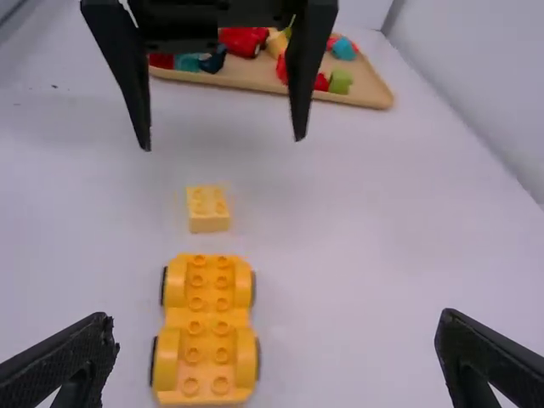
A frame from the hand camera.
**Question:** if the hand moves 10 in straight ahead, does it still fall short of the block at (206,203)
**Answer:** No.

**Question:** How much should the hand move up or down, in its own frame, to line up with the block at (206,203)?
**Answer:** Move the gripper 4.2 cm down.

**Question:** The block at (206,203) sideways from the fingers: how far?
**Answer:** Should be 5.5 cm to the left.

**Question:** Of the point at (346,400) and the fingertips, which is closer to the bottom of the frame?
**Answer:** The point at (346,400) is closer to the bottom edge than the fingertips.

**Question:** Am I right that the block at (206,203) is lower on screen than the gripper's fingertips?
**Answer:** No.

